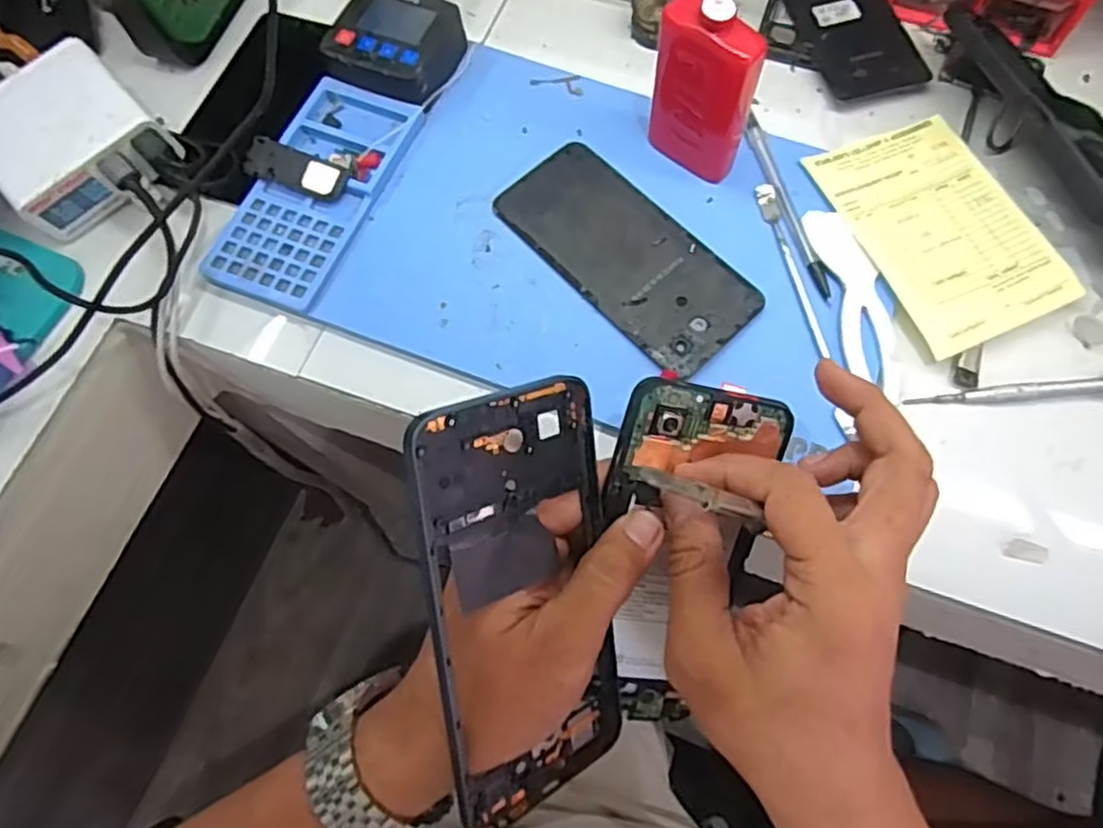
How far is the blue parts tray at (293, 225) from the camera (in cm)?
41.9
